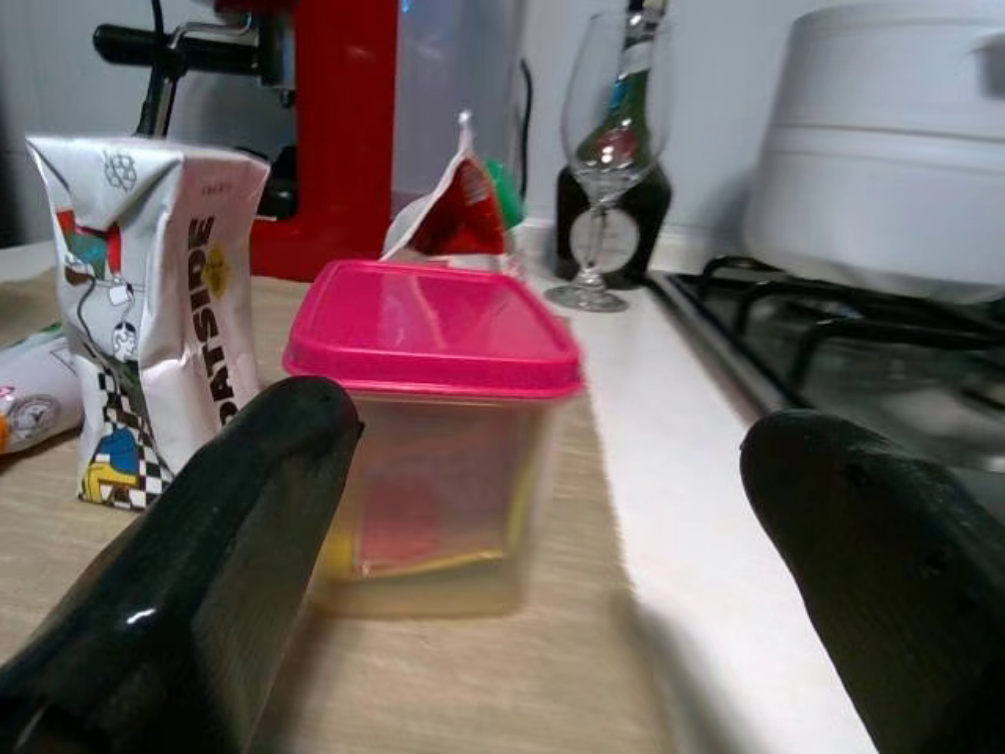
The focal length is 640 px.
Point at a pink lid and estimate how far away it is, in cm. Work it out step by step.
Location: (354, 336)
Edges: (295, 321), (574, 341)
Apparent span = sqrt((574 - 295)**2 + (341 - 321)**2) = 280 px
Physical span ~ 5.9 cm
Depth = focal length * physical span / apparent span = 640 * 5.9 / 280 = 13.5 cm
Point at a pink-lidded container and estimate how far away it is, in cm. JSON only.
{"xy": [459, 369], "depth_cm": 12.2}
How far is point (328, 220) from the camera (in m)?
0.408
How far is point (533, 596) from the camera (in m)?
0.154
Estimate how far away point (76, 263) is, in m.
0.145
